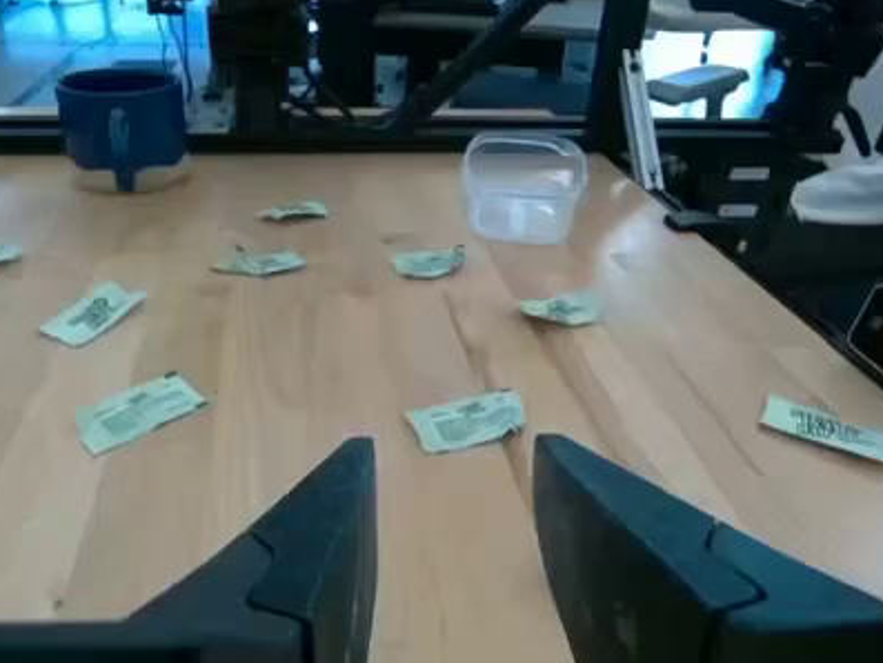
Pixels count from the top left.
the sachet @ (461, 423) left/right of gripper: Right.
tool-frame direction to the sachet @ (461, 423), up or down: Down.
